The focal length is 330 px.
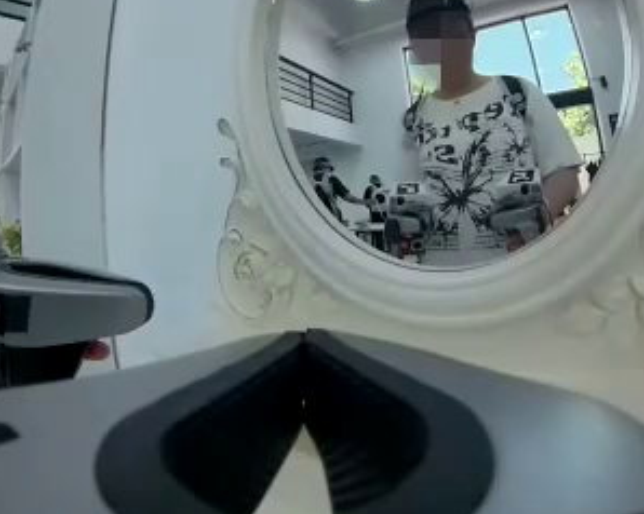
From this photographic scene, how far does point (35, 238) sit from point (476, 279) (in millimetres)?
1075

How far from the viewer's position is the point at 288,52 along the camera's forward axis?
44.5cm

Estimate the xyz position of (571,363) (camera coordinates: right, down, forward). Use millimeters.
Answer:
(229, 112, 274)

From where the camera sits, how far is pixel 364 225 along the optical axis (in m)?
0.405

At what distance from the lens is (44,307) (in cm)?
13.9

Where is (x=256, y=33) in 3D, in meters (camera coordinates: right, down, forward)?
(-0.099, -0.332, 0.406)

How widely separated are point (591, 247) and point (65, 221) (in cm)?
116.6

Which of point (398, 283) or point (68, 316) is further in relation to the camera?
point (398, 283)

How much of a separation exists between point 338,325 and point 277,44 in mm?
425

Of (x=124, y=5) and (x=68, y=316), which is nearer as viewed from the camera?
(x=68, y=316)

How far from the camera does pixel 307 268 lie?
1.336ft

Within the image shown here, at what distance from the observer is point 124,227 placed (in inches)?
31.57

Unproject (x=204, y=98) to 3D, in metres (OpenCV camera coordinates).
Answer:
(-0.221, -0.287, 0.530)

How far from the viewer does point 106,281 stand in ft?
0.559

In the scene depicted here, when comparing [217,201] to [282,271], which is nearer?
[282,271]

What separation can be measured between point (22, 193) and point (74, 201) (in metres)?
0.160

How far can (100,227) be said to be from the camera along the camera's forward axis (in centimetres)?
92.8

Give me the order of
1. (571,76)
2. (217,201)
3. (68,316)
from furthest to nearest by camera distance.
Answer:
(217,201)
(571,76)
(68,316)

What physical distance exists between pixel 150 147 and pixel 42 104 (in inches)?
18.55

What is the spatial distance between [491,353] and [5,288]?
1.240 ft

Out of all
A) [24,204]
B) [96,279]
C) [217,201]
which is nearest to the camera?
[96,279]

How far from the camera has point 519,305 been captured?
0.916ft

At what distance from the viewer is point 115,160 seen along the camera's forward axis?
0.813 metres
